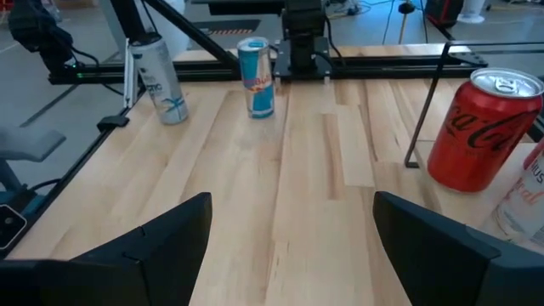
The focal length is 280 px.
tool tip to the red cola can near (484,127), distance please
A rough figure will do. 9 inches
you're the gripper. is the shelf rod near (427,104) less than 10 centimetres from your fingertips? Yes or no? no
